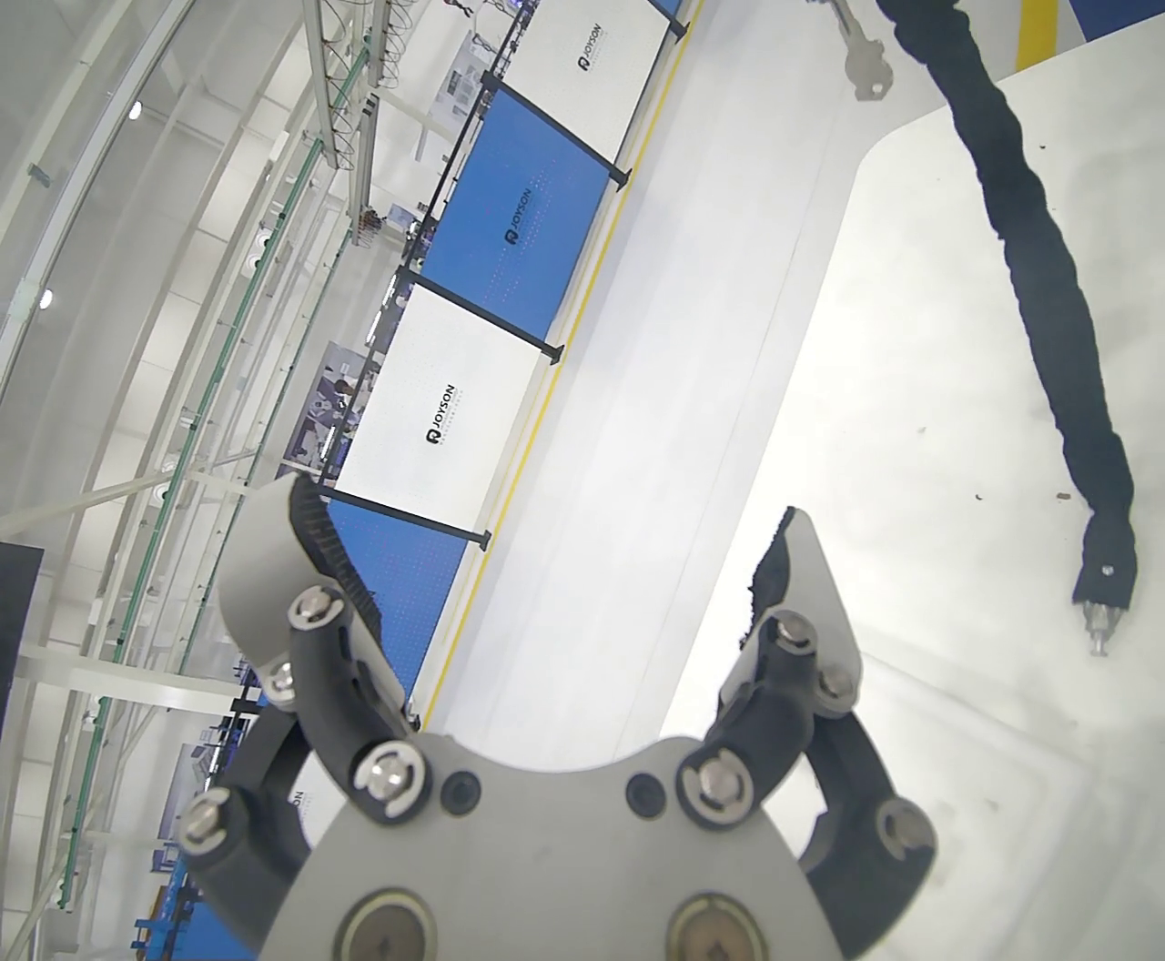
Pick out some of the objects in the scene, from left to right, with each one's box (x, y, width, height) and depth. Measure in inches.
blue barrier panel: [329, 501, 138, 193], 116.6 in
white barrier panel: [337, 287, 204, 243], 112.5 in
blue barrier panel: [421, 91, 188, 248], 115.1 in
white barrier panel: [504, 0, 165, 162], 119.7 in

